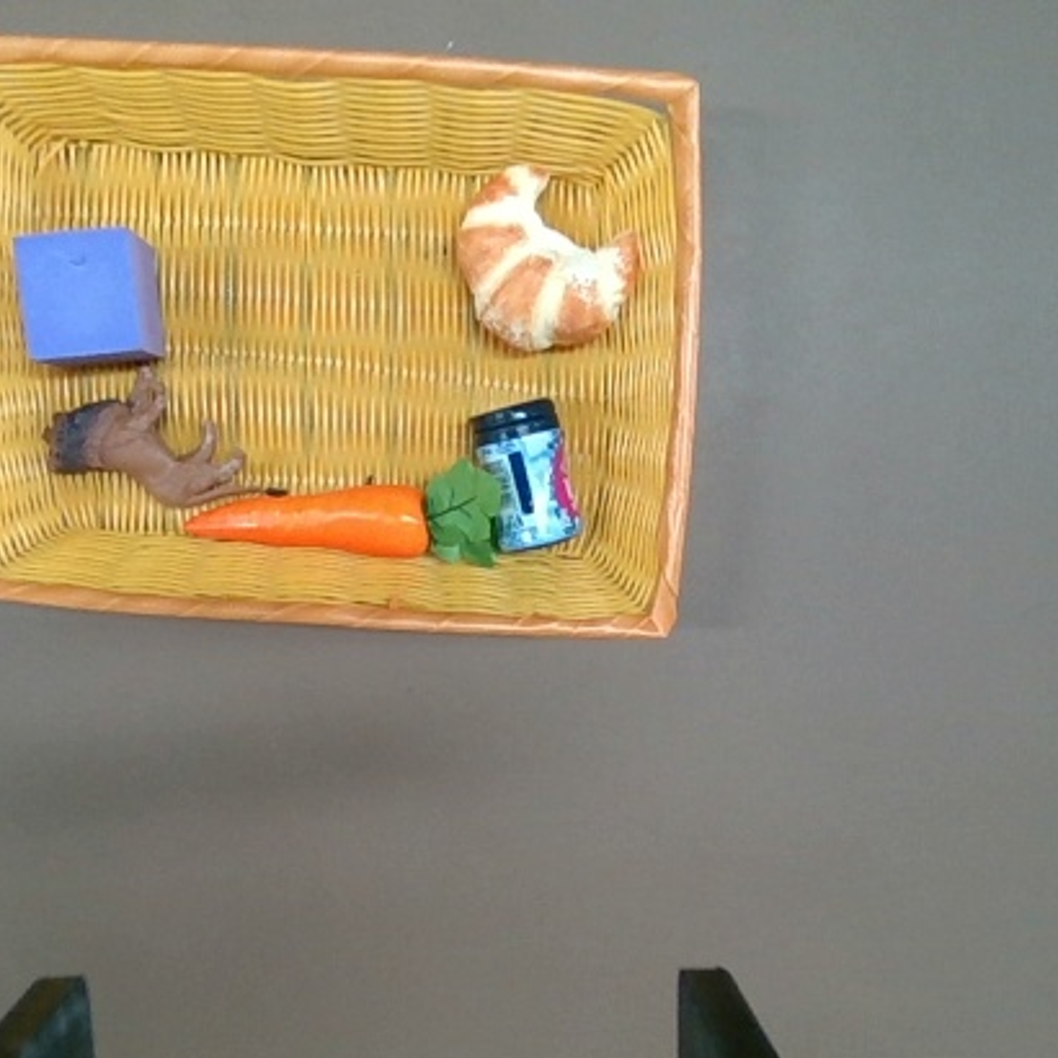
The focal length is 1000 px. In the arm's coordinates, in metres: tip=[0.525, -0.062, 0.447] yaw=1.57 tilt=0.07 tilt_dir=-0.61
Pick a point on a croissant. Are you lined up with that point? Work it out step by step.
Croissant: pixel (543, 290)
Going straight down, the gripper lands at: (454, 613)
Gap right in the image: about 0.049 m
Gap up in the image: about 0.170 m
Image right, in the arm's axes = (cos(yaw), sin(yaw)) = (cos(1.57), sin(1.57)) = (0.001, 1.000)
Image up, in the arm's axes = (-sin(yaw), cos(yaw)) = (-1.000, 0.001)
Move = gap right * image right + gap up * image up = 0.049 * (0.001, 1.000) + 0.170 * (-1.000, 0.001) = (-0.170, 0.049) m
New position = tip + move = (0.525, -0.062) + (-0.170, 0.049) = (0.355, -0.013) m
Distance to move = sqrt((-0.170)^2 + 0.049^2) = 0.177 m
Lined up (within 0.02 m)? 0.177 >= 0.02, so no
